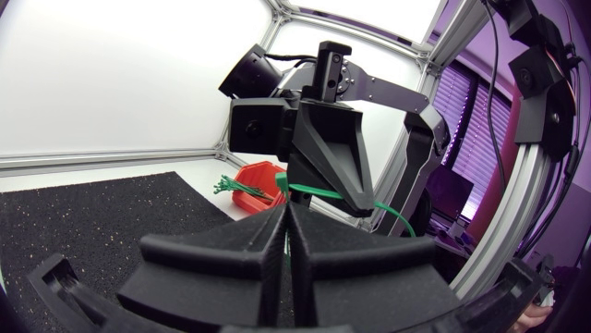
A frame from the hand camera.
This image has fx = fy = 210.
Depth comparison of the spot at 348,202 and the spot at 256,205: the farther is the spot at 256,205.
Comparing how far the spot at 437,235 and the spot at 238,23 are from the camera, the farther is the spot at 437,235.
The 3D distance between the spot at 437,235 and the spot at 400,44 comes to 131.8cm.
A straight line from the spot at 348,202 to the spot at 238,23 would be 84.7cm long.
The spot at 283,106 has a depth from the camera of 17.6cm.
Comparing how far the spot at 400,44 and the spot at 260,228 are from the camera, the nearer is the spot at 260,228.
